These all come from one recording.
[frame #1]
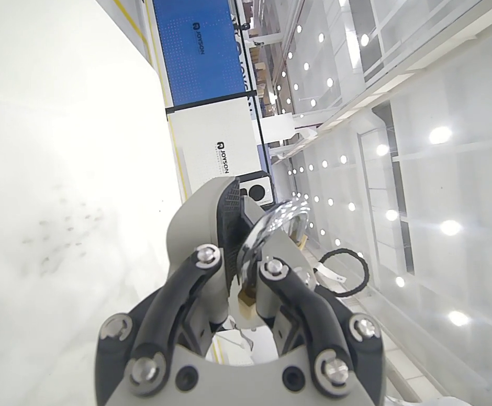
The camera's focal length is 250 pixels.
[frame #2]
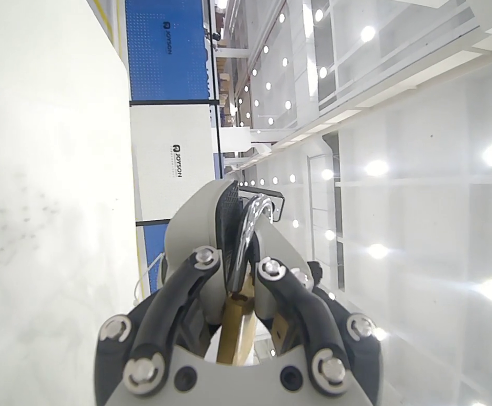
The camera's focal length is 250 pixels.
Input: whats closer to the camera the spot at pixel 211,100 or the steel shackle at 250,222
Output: The steel shackle at 250,222.
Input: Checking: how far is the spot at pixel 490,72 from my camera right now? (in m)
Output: ~3.45 m.
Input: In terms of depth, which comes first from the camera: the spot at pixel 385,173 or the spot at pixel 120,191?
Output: The spot at pixel 120,191.
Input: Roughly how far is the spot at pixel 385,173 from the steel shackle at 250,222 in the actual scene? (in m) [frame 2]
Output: ~5.53 m.
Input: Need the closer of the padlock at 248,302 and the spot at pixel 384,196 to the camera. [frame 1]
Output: The padlock at 248,302.
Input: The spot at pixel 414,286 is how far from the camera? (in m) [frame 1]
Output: ~4.62 m.
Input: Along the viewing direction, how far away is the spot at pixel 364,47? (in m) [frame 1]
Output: ~4.56 m.
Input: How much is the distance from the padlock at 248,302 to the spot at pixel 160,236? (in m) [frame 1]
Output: ~0.40 m.
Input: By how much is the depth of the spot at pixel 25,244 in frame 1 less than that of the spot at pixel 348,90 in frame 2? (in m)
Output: 4.99 m.
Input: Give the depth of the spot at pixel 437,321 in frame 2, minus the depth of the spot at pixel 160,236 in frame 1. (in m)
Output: 3.71 m.
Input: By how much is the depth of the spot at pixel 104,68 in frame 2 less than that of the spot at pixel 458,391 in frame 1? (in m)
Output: 3.33 m.
